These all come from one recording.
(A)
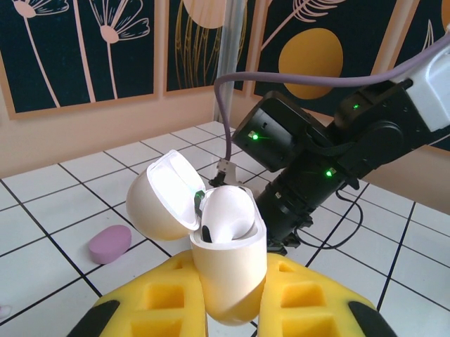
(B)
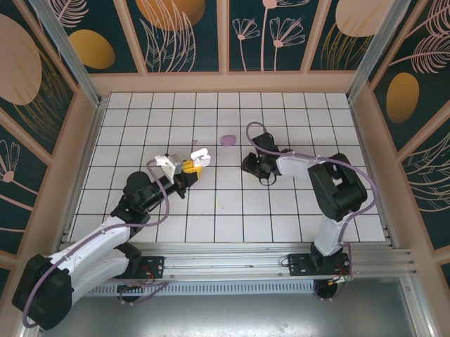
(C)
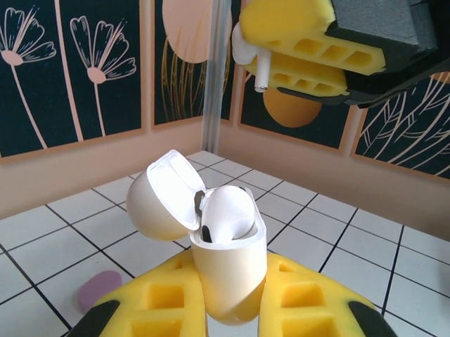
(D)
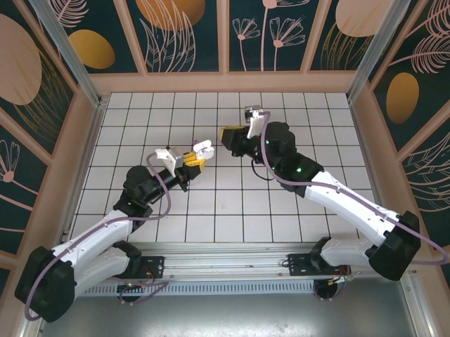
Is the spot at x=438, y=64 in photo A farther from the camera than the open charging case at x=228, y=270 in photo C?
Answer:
yep
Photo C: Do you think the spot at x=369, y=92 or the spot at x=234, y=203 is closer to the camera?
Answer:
the spot at x=234, y=203
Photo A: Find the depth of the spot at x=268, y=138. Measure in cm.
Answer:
27.5 cm
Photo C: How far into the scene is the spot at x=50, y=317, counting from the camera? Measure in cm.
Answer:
34.2 cm
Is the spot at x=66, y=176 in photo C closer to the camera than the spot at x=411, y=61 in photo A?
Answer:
nope
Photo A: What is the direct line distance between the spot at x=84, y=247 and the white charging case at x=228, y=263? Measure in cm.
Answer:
38.1 cm
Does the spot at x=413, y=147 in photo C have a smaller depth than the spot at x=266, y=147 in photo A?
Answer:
nope
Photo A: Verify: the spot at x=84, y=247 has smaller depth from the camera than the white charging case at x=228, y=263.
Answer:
nope
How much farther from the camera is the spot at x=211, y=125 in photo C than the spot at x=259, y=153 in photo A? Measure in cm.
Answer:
64.3 cm
